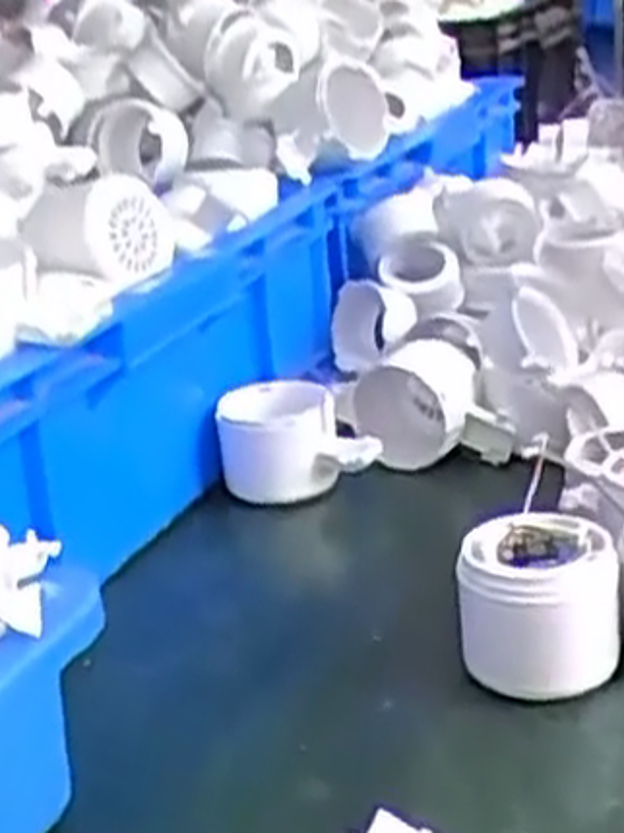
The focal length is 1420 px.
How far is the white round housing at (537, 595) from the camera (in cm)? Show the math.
Edge pixels: (537, 511), (537, 702)
Actual size ~ 7.1 cm
Size in the image = 702 - 511 = 191 px
Depth = focal length * actual size / size in the image = 1420 * 7.1 / 191 = 52.8 cm
